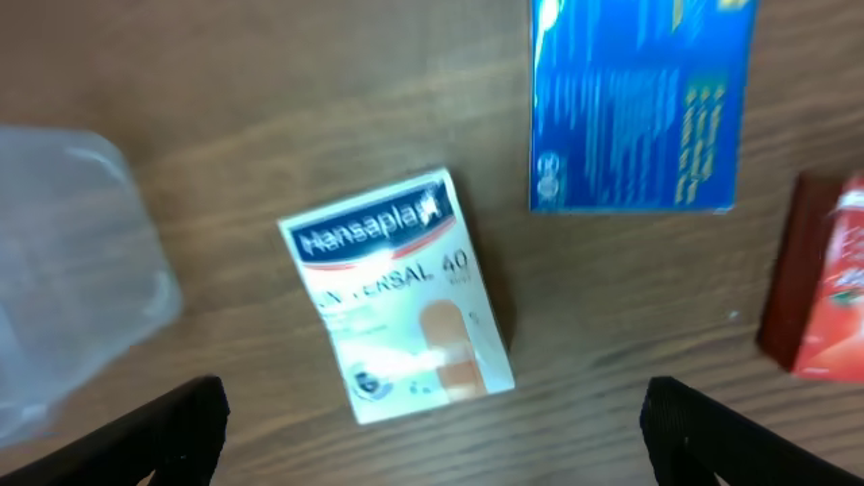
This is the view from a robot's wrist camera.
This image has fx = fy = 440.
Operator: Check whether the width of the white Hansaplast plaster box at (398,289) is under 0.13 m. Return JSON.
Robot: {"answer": true}
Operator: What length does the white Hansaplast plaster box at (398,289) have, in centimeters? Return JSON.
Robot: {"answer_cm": 10.6}
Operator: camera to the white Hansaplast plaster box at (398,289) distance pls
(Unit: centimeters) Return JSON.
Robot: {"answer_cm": 19.4}
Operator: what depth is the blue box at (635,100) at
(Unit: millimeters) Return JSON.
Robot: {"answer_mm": 173}
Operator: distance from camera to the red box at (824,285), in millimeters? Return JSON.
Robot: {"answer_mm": 177}
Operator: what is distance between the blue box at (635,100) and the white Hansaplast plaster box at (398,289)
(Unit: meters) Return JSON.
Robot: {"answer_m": 0.124}
